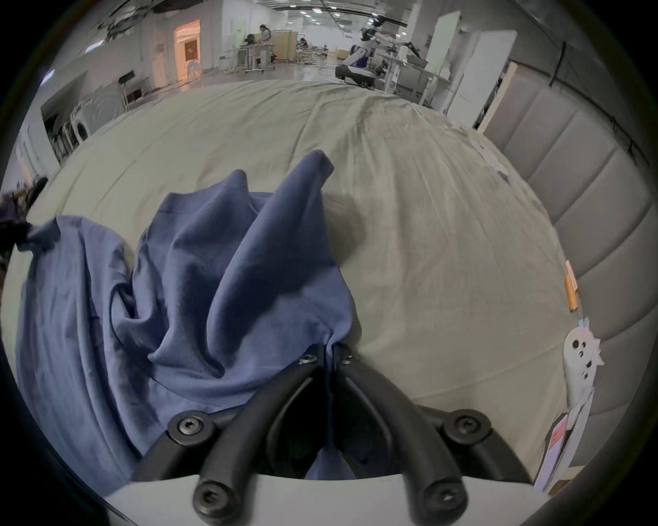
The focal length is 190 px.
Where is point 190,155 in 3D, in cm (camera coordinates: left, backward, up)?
(16.4, -16.7, 12.7)

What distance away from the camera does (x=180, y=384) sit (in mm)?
74

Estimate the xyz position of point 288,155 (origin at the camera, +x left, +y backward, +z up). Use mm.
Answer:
(43, -179, 111)

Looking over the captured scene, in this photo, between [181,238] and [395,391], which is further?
[181,238]

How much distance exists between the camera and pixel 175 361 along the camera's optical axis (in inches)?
3.11

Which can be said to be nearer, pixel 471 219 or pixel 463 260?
pixel 463 260

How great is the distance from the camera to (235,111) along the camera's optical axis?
24.2 centimetres

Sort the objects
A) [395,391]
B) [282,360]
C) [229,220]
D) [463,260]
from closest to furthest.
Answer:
1. [395,391]
2. [282,360]
3. [229,220]
4. [463,260]

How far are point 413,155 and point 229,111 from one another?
0.31 m

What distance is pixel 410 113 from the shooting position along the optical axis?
1.194 feet

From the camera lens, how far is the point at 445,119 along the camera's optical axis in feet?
1.45

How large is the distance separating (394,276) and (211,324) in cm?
11.8

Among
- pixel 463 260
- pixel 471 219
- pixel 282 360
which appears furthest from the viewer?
pixel 471 219

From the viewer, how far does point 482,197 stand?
0.21m

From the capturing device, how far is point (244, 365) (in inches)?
3.53

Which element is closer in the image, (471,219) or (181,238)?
(181,238)

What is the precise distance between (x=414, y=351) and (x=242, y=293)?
0.11m

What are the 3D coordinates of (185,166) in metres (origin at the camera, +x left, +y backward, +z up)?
(0.157, -0.157, 0.106)

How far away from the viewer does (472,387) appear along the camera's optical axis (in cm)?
9.6

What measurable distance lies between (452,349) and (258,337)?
0.13m

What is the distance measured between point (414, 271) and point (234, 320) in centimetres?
12.3

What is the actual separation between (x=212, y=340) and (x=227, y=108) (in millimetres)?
385

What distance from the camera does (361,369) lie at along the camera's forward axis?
7.9 cm
